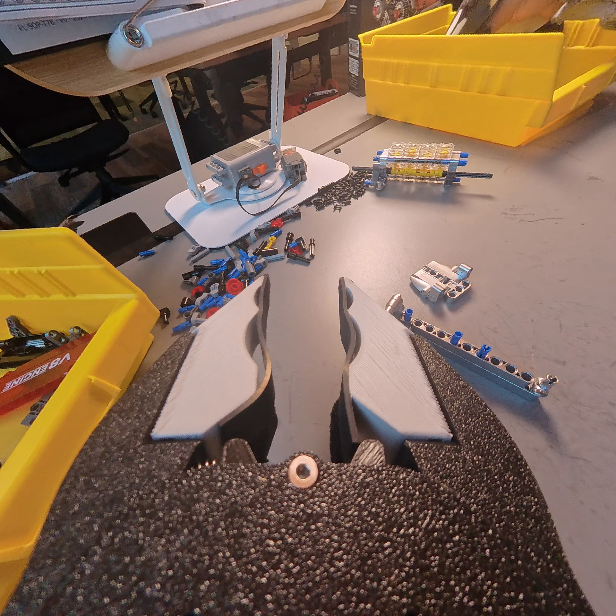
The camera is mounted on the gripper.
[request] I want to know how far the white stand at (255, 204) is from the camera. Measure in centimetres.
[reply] About 32.7 cm
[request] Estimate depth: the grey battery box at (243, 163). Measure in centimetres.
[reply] About 32.3 cm
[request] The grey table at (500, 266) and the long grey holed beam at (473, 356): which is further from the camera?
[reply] The grey table
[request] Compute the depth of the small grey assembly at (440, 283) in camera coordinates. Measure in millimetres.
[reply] About 205 mm
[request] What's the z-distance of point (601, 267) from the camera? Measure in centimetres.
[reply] About 20.3 cm
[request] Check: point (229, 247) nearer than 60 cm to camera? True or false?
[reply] True
